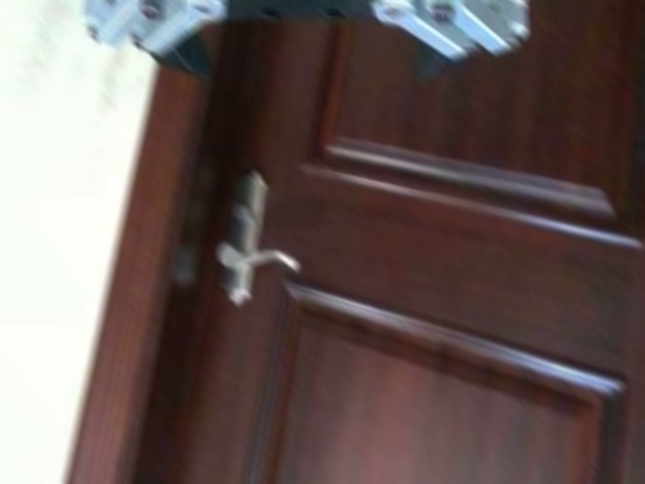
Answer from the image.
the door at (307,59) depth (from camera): 65.3cm
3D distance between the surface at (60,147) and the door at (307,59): 36.2cm
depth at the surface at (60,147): 61.5cm
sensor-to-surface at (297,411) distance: 59.9cm
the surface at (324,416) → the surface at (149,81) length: 41.4cm
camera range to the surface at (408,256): 58.1cm
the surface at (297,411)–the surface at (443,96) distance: 38.1cm
